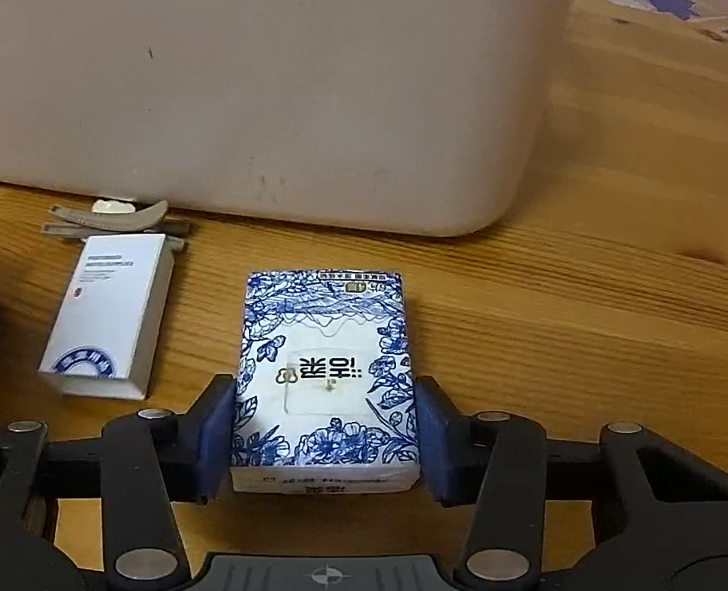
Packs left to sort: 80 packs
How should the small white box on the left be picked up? Gently, by its sides
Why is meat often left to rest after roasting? Resting helps the meat keep its juices when it is cut.
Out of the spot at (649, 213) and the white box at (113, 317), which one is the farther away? The spot at (649, 213)
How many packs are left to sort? There are 80 packs left to sort.
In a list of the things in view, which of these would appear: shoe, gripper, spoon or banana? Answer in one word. Gripper
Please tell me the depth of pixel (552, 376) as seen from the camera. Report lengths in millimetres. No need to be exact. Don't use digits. One hundred eighty-eight millimetres
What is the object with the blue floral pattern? A pack of tissues
